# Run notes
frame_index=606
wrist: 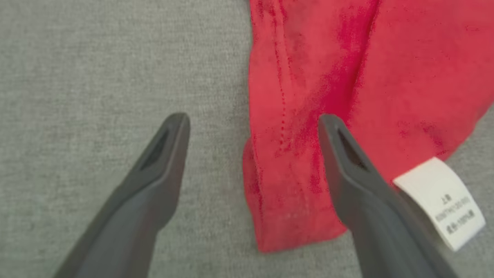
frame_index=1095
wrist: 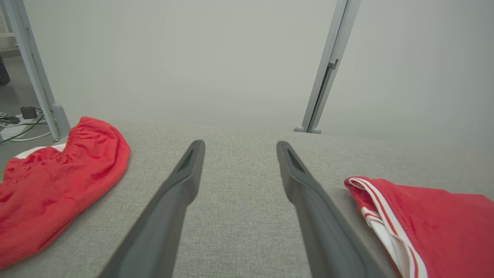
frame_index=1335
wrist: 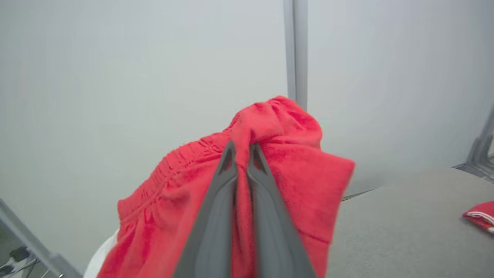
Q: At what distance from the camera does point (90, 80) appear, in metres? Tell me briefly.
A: Maybe 0.48 meters.
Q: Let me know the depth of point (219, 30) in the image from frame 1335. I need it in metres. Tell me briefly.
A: Somewhere near 0.50 meters.
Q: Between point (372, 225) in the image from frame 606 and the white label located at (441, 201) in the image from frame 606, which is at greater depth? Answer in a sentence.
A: The white label located at (441, 201) in the image from frame 606 is further away.
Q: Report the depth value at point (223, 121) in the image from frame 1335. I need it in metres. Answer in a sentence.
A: The camera is 0.60 meters from point (223, 121) in the image from frame 1335.
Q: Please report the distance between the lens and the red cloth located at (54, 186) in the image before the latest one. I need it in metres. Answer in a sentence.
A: The depth is 0.19 meters.
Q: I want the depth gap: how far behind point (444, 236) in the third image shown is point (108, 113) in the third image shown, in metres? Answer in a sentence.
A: That's about 0.14 meters.
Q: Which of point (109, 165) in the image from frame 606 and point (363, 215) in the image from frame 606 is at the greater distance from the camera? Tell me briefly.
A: Looks like point (109, 165) in the image from frame 606.
